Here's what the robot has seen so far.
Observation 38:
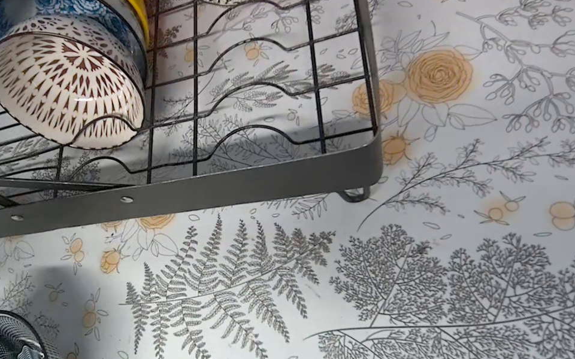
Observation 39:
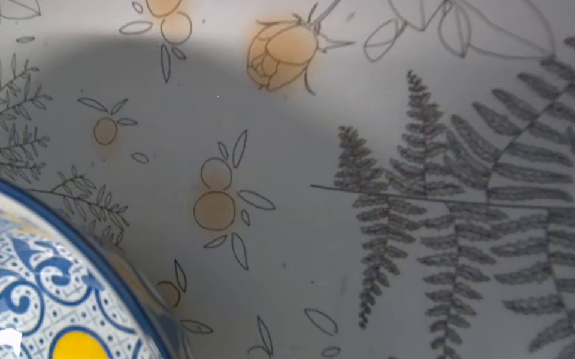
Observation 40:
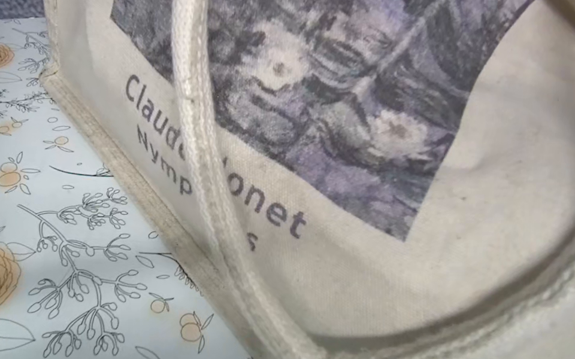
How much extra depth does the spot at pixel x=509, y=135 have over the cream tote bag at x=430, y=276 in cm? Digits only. 3
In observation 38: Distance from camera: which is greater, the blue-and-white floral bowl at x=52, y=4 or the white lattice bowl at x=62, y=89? white lattice bowl
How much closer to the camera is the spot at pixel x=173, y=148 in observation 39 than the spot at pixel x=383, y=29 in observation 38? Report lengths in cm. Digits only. 20
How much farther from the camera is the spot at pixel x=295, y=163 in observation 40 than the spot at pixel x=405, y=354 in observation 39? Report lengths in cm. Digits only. 5
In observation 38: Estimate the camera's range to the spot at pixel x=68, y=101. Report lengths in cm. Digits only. 32
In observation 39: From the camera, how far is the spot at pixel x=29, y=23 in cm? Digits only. 12
